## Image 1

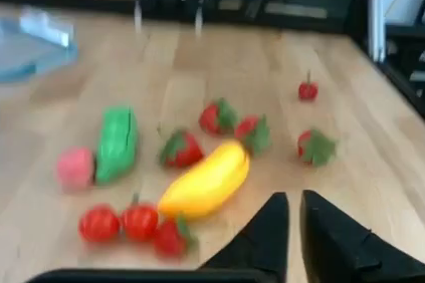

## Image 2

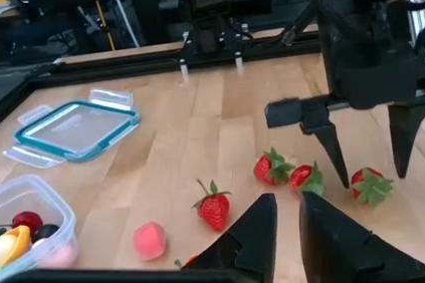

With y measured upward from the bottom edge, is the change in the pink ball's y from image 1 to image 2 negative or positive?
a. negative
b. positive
a
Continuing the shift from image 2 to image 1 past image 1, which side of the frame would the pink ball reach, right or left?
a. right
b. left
b
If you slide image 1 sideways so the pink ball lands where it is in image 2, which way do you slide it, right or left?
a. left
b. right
b
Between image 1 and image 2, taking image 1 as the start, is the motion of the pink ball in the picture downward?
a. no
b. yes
b
